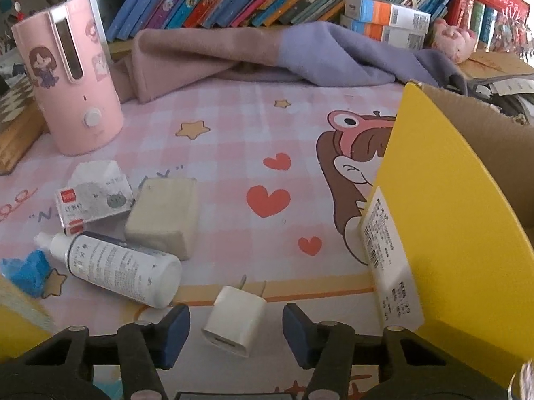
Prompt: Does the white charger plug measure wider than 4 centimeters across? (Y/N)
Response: N

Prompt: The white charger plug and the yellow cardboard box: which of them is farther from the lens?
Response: The white charger plug

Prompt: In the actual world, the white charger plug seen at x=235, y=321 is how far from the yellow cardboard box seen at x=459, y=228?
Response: Roughly 11 centimeters

